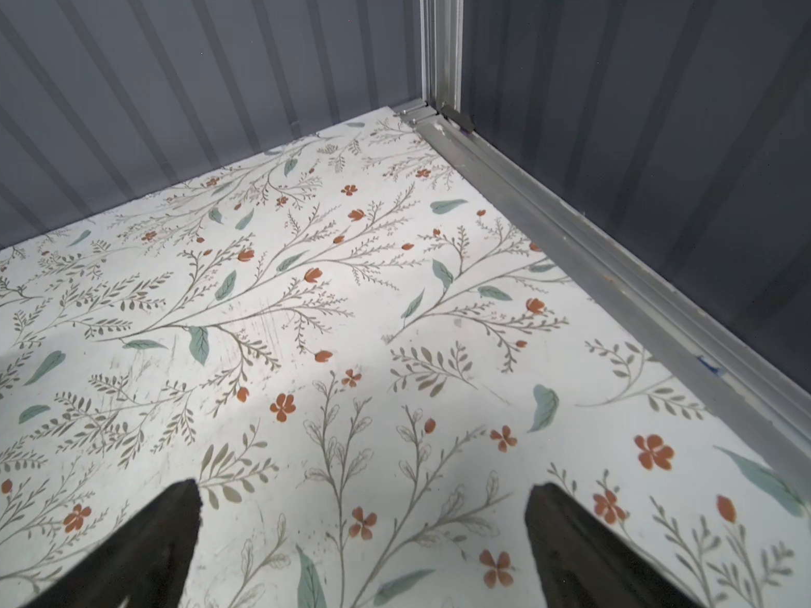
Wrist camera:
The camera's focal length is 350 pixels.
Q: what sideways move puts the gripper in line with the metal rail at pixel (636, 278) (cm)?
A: right by 19.6
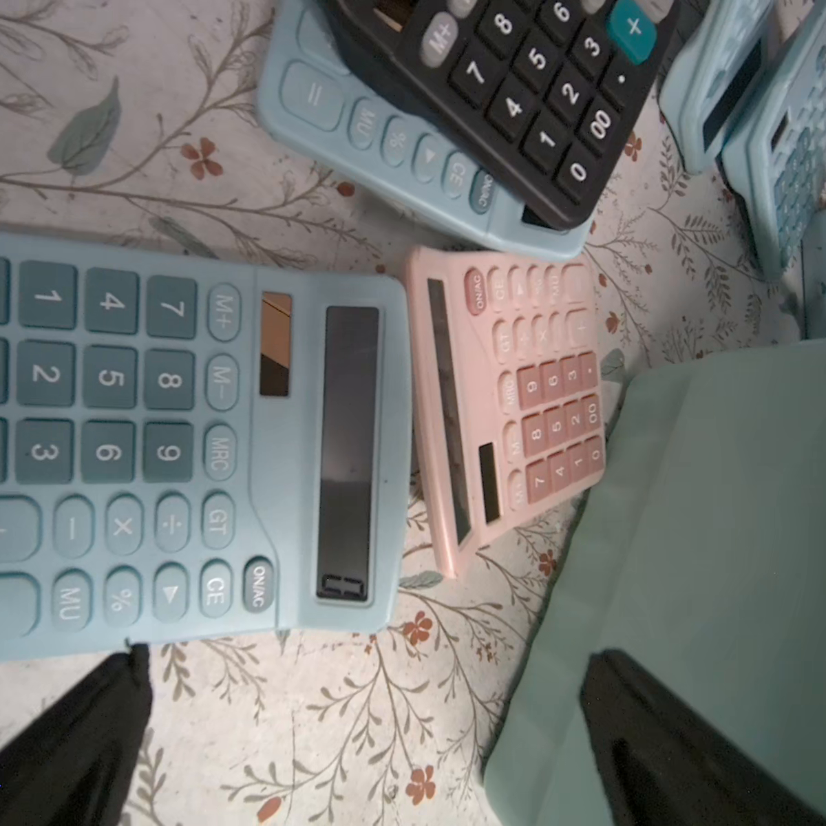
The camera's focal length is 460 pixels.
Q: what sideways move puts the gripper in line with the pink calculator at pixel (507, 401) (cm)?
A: right by 6.6
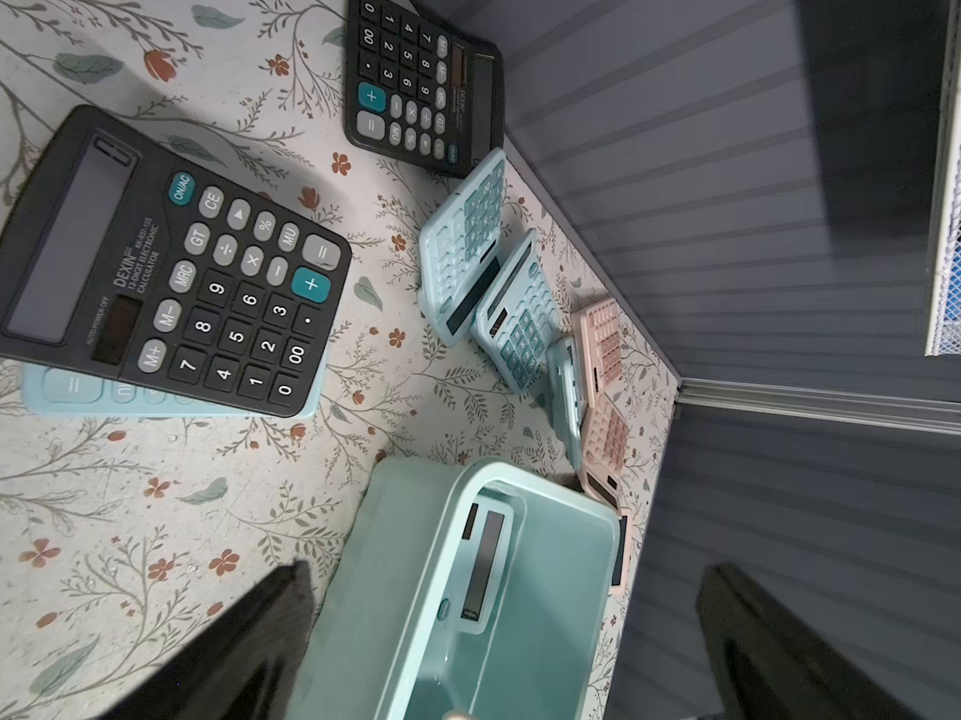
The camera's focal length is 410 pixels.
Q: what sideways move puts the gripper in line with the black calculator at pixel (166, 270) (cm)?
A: left by 18.0
